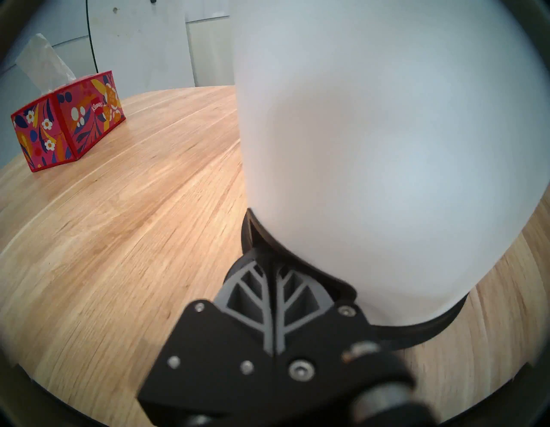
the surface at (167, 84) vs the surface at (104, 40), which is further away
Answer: The surface at (167, 84)
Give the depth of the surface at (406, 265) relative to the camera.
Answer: 2.7 inches
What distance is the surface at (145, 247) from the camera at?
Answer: 6.2 inches
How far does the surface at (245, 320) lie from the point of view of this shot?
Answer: 2.7 inches
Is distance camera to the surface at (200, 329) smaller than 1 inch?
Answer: No
